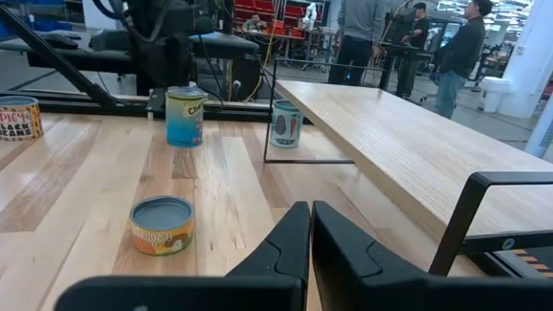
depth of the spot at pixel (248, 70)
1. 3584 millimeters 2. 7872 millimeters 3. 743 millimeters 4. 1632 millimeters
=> 4. 1632 millimeters
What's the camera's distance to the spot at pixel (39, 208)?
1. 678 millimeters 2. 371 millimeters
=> 2. 371 millimeters
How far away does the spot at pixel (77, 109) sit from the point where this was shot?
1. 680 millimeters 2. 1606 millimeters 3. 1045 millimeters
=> 1. 680 millimeters
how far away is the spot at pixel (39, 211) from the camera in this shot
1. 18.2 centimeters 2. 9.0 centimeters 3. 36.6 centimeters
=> 3. 36.6 centimeters
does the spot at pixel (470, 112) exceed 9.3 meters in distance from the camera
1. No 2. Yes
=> 1. No
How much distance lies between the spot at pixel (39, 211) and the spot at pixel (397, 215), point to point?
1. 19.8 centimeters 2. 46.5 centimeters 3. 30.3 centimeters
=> 2. 46.5 centimeters
